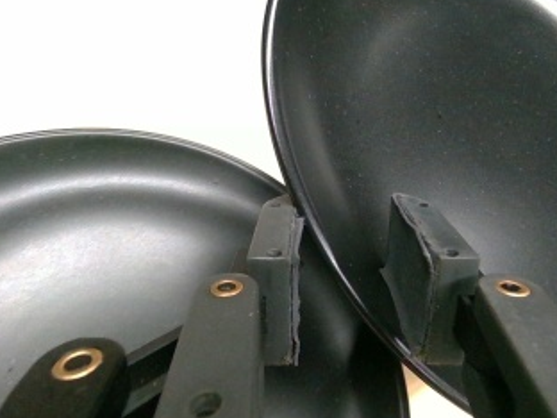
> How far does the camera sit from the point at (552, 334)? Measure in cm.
About 5.4 cm from the camera.
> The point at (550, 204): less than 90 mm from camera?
no
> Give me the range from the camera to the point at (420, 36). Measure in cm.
Its depth is about 16.0 cm.
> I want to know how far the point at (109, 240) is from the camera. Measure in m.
About 0.168 m.
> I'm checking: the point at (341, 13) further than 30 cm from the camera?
no
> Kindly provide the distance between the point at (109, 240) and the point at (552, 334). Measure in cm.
It comes to 15.9 cm.
